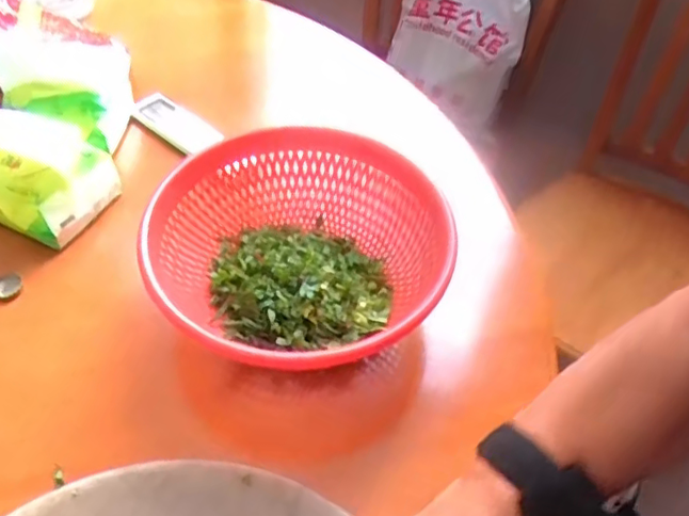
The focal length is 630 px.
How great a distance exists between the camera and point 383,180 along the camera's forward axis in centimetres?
61.4

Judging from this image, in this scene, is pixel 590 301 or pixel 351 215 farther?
pixel 590 301

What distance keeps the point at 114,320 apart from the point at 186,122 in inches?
11.45

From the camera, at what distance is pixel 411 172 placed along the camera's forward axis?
2.007ft

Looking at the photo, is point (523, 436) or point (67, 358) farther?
point (67, 358)

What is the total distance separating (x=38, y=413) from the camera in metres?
0.522

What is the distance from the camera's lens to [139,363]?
55.8 cm

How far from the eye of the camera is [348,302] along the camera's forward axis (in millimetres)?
558

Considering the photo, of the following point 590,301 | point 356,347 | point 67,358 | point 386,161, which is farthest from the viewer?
point 590,301

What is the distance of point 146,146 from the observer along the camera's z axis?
73.1 centimetres

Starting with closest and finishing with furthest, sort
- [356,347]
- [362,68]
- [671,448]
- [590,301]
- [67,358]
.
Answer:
[671,448]
[356,347]
[67,358]
[362,68]
[590,301]

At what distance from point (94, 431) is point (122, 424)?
0.073ft

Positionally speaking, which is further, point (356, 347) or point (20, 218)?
point (20, 218)

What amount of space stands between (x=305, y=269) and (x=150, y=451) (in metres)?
0.203

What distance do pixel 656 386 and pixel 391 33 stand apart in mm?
1125

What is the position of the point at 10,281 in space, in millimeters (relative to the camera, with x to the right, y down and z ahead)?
(-313, 22, 590)

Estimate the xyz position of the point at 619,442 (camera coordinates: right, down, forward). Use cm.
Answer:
(12.6, 8.5, 29.0)

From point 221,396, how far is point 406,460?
182mm

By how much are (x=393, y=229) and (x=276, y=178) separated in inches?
5.04

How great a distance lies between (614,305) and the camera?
3.518 ft

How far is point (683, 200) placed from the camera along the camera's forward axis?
1139 mm

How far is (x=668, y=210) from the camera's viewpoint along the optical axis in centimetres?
113.9

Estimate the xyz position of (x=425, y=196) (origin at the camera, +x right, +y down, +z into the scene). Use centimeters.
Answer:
(7.4, -5.6, 58.0)
